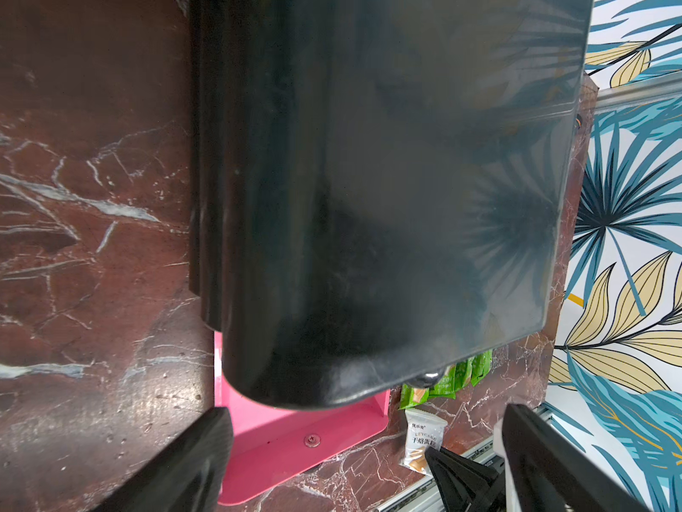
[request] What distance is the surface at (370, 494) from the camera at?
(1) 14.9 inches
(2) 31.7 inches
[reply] (1) 14.9 inches
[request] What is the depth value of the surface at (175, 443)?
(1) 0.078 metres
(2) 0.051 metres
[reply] (1) 0.078 metres
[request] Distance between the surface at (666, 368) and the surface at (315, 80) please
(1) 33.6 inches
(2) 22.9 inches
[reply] (1) 33.6 inches
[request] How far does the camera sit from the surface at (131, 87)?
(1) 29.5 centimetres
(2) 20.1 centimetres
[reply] (2) 20.1 centimetres
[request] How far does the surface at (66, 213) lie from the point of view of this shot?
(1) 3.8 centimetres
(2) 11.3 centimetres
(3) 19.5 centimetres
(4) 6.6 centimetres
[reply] (3) 19.5 centimetres
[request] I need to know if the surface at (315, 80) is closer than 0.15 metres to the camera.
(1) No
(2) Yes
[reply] (2) Yes
